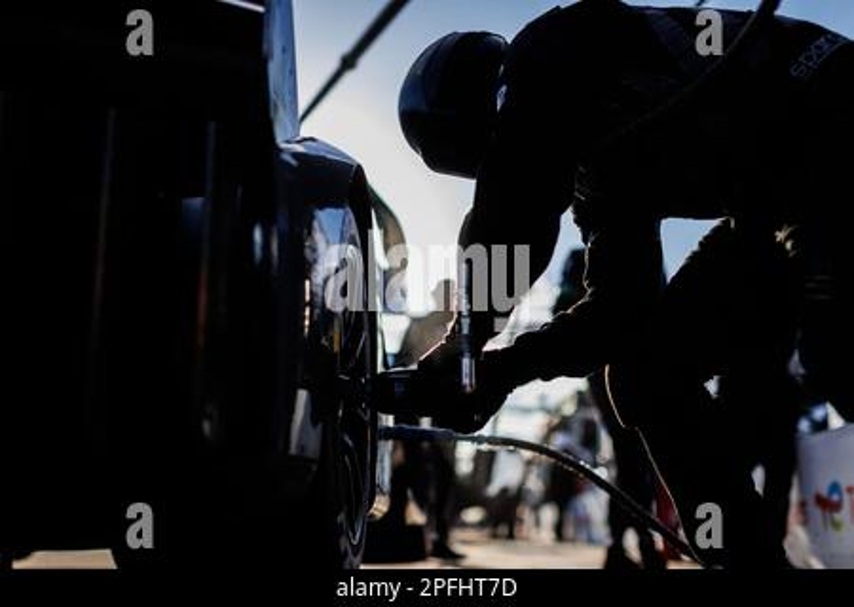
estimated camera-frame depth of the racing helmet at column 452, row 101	2.45m
